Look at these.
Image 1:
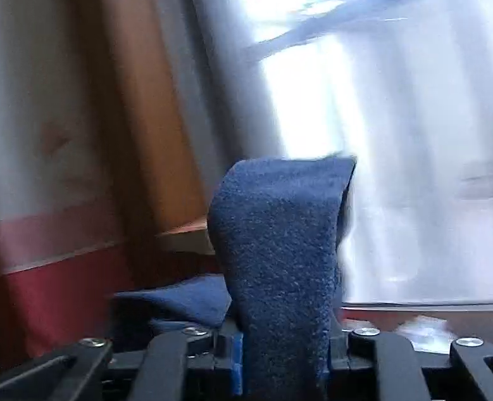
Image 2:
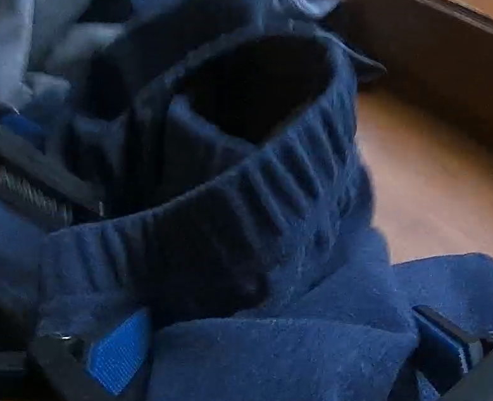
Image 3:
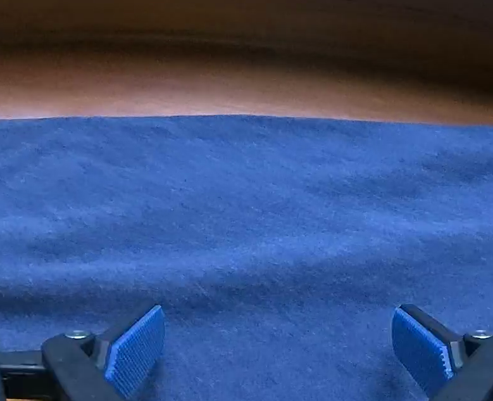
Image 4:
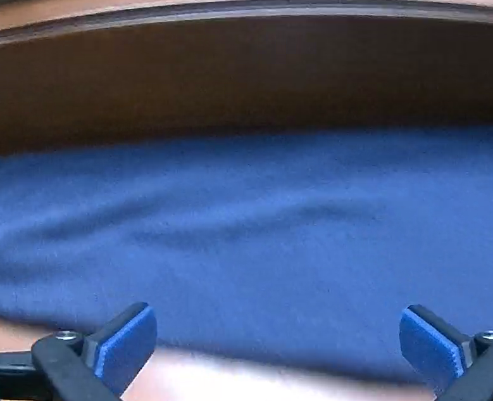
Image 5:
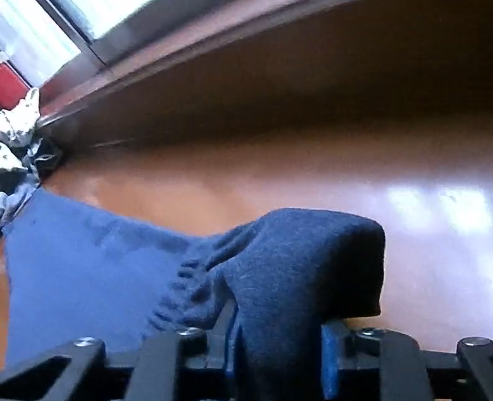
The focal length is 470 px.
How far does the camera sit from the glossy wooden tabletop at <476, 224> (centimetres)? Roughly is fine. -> Somewhere near 18 cm.
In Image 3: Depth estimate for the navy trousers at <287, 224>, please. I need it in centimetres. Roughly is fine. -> Around 21 cm.
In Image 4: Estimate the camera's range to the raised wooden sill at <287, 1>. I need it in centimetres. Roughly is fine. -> The camera is 30 cm from the raised wooden sill at <287, 1>.
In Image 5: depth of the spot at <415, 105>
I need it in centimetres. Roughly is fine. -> The spot at <415, 105> sits about 27 cm away.
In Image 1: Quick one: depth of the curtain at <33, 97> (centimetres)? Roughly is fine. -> About 56 cm.
